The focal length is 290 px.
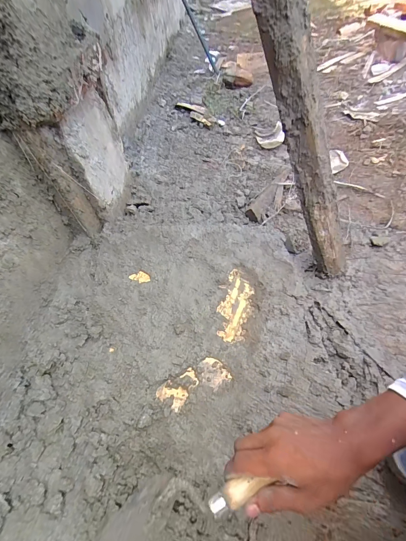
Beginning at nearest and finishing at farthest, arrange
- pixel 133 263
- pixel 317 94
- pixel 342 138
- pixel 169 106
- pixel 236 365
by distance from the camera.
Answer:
1. pixel 317 94
2. pixel 236 365
3. pixel 133 263
4. pixel 342 138
5. pixel 169 106

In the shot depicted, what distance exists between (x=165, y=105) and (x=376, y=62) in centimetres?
108.6

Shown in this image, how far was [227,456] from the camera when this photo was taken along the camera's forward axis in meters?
0.45

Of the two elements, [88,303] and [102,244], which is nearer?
[88,303]

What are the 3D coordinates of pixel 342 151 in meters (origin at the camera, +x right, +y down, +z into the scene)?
(0.481, -0.410, 0.998)

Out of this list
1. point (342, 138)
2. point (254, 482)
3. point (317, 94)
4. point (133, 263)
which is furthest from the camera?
point (342, 138)

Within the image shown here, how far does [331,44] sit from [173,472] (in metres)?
2.45

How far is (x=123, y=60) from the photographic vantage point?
1.13 m

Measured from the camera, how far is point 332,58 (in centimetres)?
167.9

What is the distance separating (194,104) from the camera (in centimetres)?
149.1

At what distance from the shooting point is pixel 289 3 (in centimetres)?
35.4

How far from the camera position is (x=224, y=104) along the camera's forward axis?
4.873 feet

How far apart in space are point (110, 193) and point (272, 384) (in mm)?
598

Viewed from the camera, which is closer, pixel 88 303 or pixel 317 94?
pixel 317 94

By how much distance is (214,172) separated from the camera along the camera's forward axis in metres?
1.04

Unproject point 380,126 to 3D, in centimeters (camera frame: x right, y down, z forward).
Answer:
(65.4, -53.3, 106.7)

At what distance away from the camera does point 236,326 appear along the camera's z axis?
1.929ft

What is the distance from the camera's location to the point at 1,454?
16.84 inches

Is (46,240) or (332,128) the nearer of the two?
(46,240)

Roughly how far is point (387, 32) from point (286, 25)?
1395mm

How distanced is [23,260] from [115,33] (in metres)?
0.98

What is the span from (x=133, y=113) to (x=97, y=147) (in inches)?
24.67

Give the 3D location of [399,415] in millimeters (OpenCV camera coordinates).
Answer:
(206, 152, 303)
